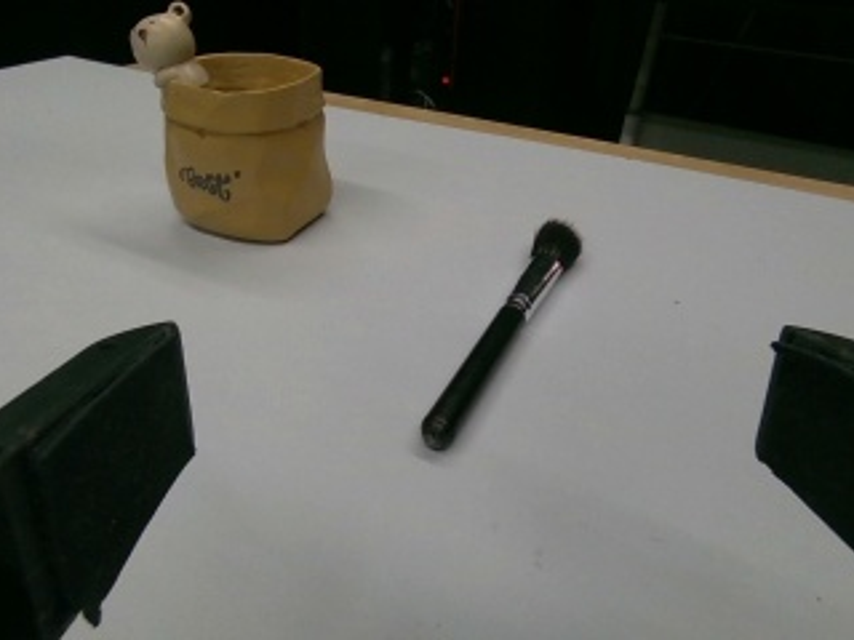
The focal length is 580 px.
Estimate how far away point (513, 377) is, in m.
0.216
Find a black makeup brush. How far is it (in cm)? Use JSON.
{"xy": [497, 342], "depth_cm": 21.7}
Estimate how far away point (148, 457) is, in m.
0.076
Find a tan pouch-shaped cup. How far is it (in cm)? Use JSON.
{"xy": [246, 145], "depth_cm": 26.5}
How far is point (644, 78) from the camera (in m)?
1.505
